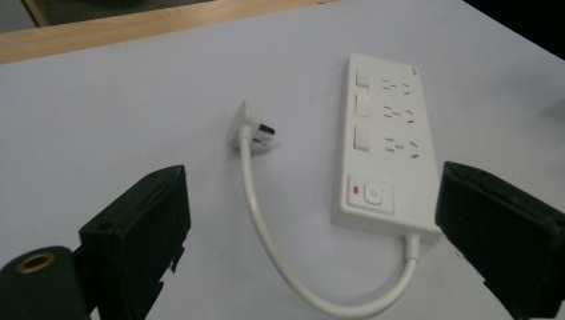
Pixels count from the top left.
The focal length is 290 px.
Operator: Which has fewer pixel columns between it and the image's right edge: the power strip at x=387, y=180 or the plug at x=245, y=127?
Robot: the power strip
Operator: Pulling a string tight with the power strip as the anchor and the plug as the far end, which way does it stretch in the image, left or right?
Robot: left
